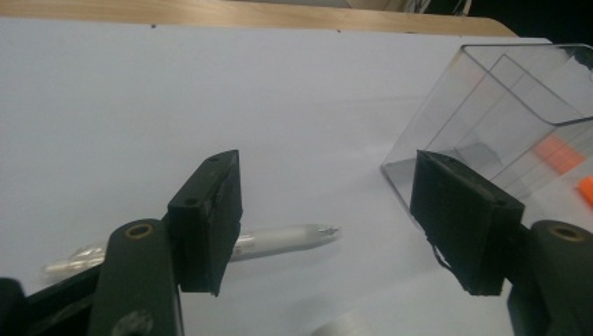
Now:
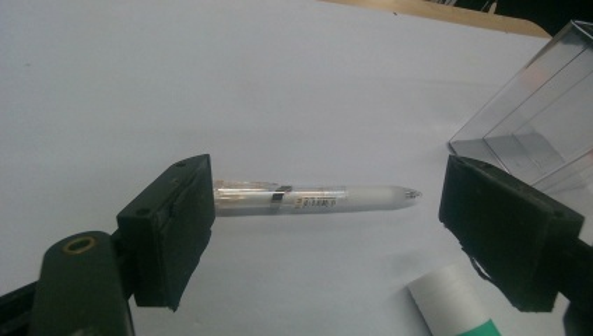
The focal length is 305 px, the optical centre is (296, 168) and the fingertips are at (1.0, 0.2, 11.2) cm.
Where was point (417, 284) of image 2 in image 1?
[318, 333]
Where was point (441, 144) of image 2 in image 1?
[373, 169]
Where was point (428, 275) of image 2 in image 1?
[328, 323]
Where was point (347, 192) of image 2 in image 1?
[254, 238]
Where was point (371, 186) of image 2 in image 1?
[284, 228]
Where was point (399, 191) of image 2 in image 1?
[311, 230]
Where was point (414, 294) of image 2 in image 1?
out of view
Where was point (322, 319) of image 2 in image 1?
out of view
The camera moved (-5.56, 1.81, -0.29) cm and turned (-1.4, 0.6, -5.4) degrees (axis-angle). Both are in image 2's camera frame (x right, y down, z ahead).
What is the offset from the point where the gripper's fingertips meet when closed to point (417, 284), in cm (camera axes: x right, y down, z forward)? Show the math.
Same point in image 1: (318, 333)
Lens distortion: small
With the camera's turn undone = (318, 333) rotated by (1.4, -0.6, 5.4) degrees = (299, 325)
Disparity in x = 299 − 417 = -118 px
Pixels from centre = 299 − 296 = 3 px
Depth = (focal length × move right − pixels from centre × move ahead) / disparity = (305 × (-5.56) − 3 × (-0.29)) / (-118) = (-1695.8 − (-0.87)) / (-118) = -1694.93 / (-118) = 14.4 cm
Right of the camera ≈ 5.8 cm
Down from the camera ≈ 5.6 cm
From the fingertips = (right, down, depth) − fingertips = (5.8, 5.6, 14.4) − (1.0, 0.2, 11.2) = (4.8, 5.4, 3.2) cm
Would the fingertips close on that exact spot? no
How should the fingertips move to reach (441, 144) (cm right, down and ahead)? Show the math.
Same point in image 1: (373, 169)
Lens distortion: small
With the camera's turn undone = (373, 169) rotated by (1.4, -0.6, 5.4) degrees = (370, 169)
Disparity in x = 370 − 441 = -71 px
Pixels from centre = 370 − 296 = 74 px
Depth = (focal length × move right − pixels from centre × move ahead) / disparity = (305 × (-5.56) − 74 × (-0.29)) / (-71) = (-1695.8 − (-21.46)) / (-71) = -1674.34 / (-71) = 23.6 cm
Right of the camera = (x − centre x) × depth / focal length = (441 − 296) × 23.6 / 305 = 11.2 cm
Down from the camera = (y − centre y) × depth / focal length = (144 − 168) × 23.6 / 305 = -1.9 cm
From the fingertips = (right, down, depth) − fingertips = (11.2, -1.9, 23.6) − (1.0, 0.2, 11.2) = (10.2, -2.1, 12.4) cm
Would the fingertips close on that exact spot? no
